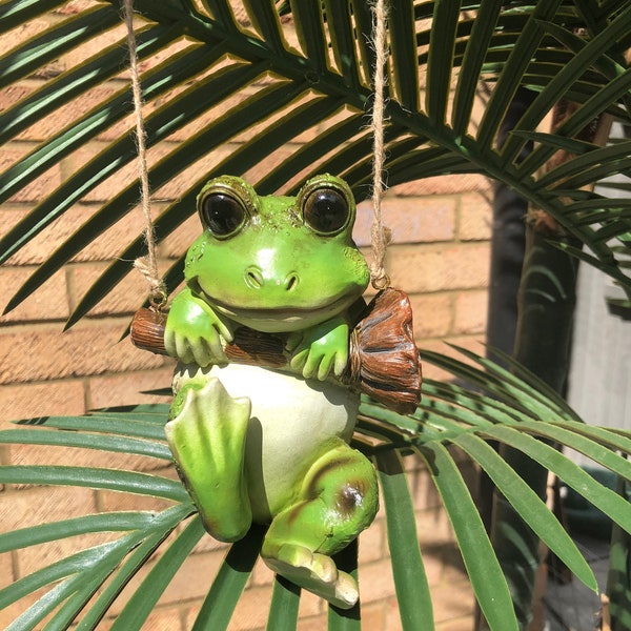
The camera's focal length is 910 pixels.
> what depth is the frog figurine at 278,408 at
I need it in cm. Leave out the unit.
33.2
